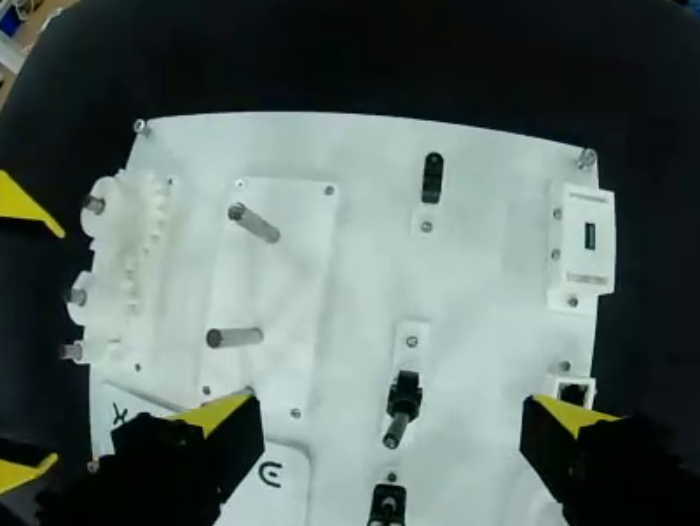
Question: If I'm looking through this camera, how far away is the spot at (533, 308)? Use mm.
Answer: 161

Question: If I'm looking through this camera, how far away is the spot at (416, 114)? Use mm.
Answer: 195

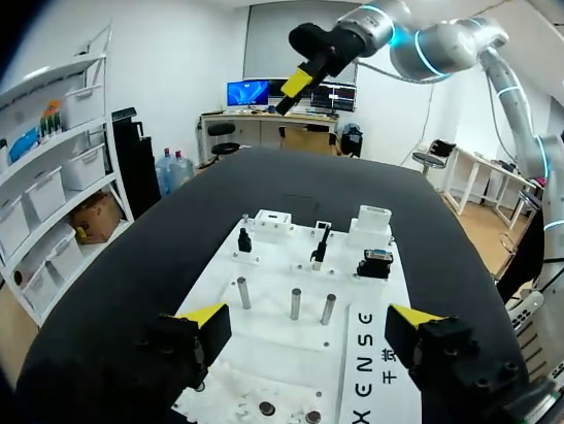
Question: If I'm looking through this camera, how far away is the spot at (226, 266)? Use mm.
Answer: 263

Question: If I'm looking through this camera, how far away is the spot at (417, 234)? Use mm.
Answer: 337

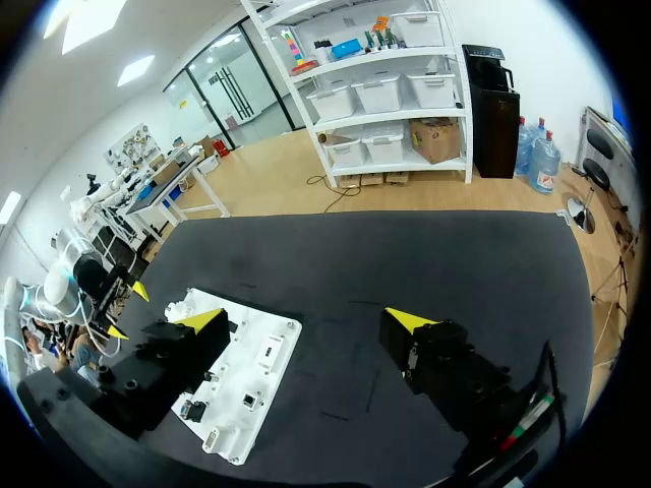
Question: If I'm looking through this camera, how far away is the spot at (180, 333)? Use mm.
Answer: 68

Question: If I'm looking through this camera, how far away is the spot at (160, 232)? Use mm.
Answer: 2541

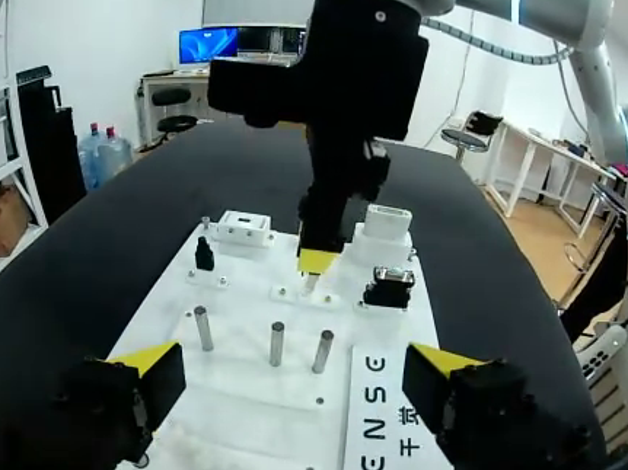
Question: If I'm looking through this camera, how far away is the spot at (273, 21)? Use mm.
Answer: 2574

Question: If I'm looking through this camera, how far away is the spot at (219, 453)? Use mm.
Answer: 137

